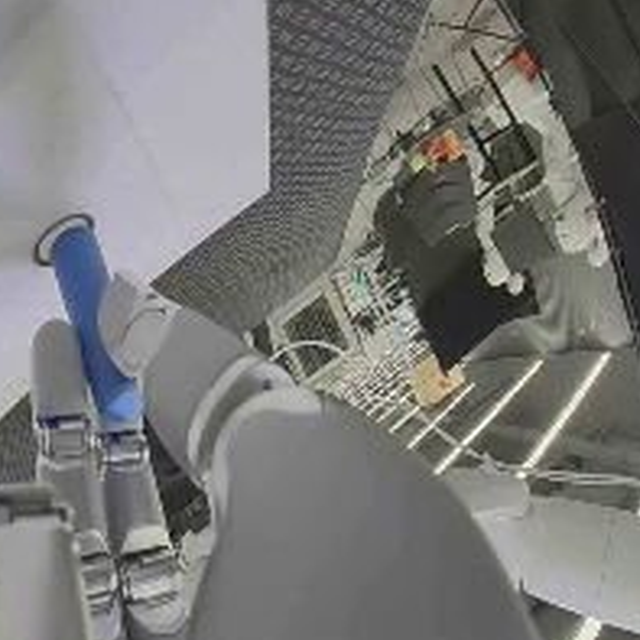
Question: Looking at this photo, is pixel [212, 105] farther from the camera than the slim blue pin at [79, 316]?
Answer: Yep

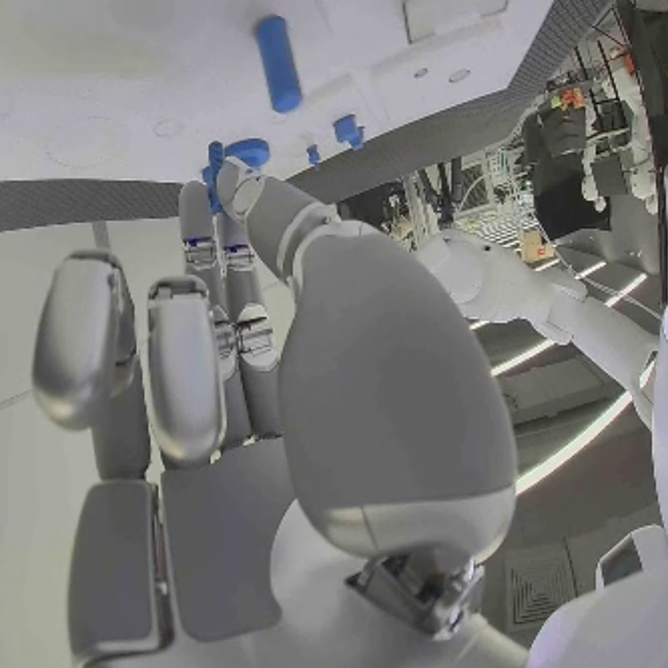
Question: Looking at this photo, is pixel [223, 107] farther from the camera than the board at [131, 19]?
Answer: Yep

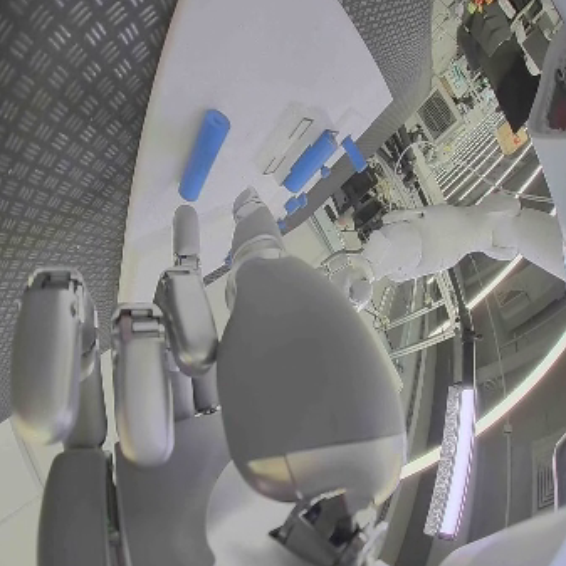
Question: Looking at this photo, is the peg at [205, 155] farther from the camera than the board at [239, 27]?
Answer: Yep

